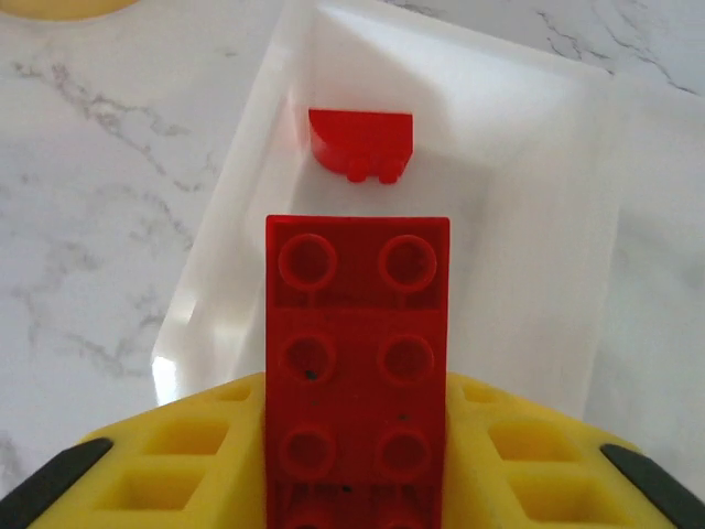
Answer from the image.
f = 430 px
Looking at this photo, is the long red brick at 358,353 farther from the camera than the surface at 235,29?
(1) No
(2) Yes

1

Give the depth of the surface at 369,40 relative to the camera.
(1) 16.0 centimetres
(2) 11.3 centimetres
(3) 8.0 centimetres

1

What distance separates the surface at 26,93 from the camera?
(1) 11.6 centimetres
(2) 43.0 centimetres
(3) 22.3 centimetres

3

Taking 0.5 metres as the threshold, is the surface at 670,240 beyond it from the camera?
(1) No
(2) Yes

1

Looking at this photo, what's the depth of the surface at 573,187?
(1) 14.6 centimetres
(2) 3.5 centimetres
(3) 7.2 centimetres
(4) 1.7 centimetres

1

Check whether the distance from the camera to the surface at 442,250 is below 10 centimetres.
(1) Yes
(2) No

1

